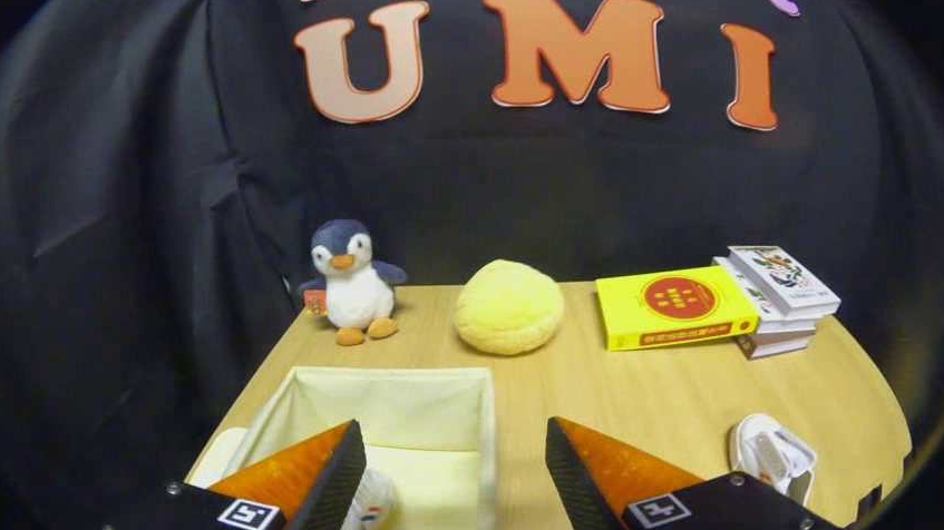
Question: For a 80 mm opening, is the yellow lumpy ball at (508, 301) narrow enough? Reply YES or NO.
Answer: NO

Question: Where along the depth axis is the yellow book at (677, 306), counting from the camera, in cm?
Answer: 53.2 cm

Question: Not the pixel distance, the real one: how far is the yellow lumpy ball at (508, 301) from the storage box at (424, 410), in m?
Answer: 0.238 m

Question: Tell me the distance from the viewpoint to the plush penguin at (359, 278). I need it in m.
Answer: 0.587 m

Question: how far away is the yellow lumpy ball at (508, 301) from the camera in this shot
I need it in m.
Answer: 0.514 m

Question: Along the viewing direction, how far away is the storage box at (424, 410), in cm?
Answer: 33.0 cm

